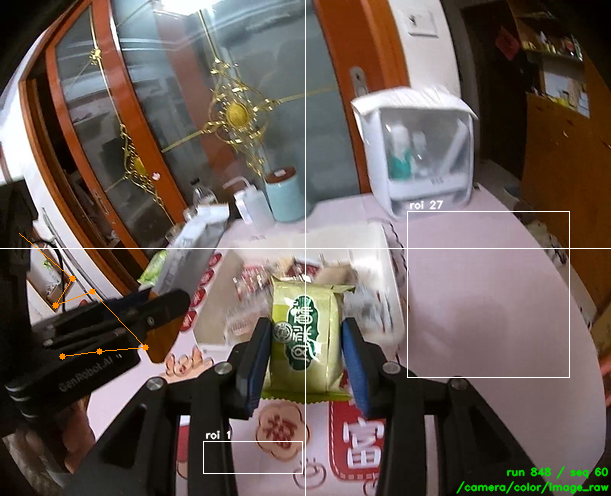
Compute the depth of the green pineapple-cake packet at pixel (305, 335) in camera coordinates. 0.115 m.
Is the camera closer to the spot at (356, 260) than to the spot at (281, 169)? yes
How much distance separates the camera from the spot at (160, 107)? It's 0.499 m away.
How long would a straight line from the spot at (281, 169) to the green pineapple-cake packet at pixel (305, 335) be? That's roughly 0.568 m.
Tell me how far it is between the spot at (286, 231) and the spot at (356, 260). It's about 0.230 m.
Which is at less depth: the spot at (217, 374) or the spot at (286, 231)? The spot at (217, 374) is the nearer one.
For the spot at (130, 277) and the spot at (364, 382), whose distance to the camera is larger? The spot at (130, 277) is farther.
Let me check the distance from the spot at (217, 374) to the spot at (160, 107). 0.794 m
